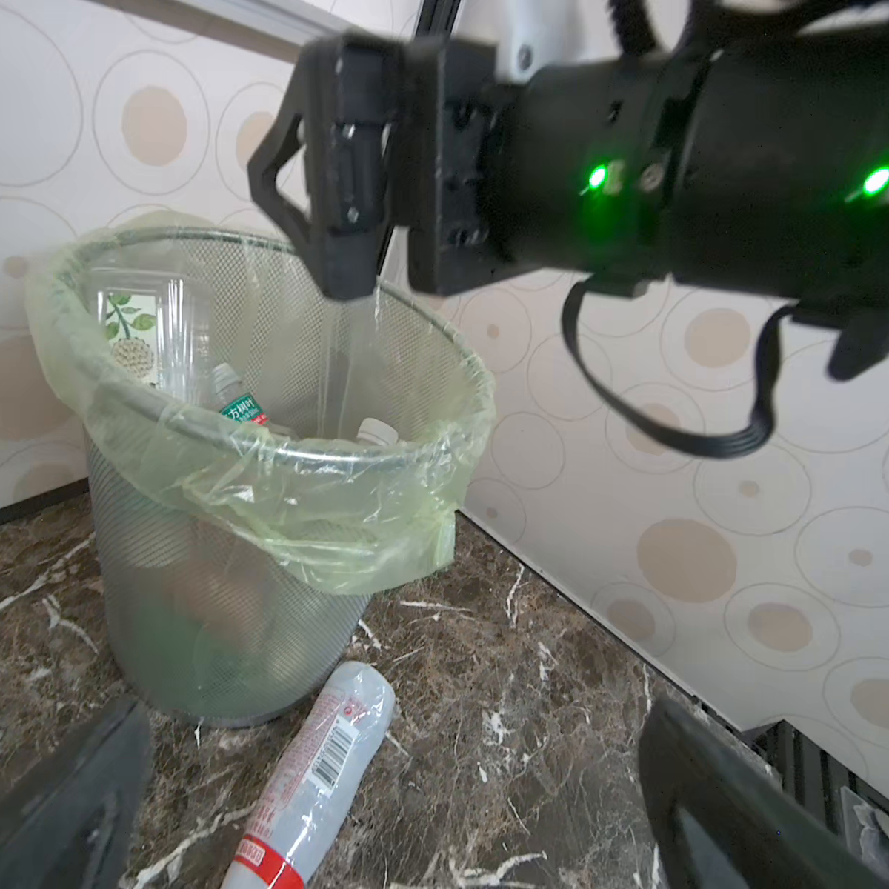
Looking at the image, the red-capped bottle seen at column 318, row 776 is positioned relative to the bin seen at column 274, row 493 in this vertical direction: down.
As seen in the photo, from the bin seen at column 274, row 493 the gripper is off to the right.
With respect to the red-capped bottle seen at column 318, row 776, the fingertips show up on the right side of the frame.
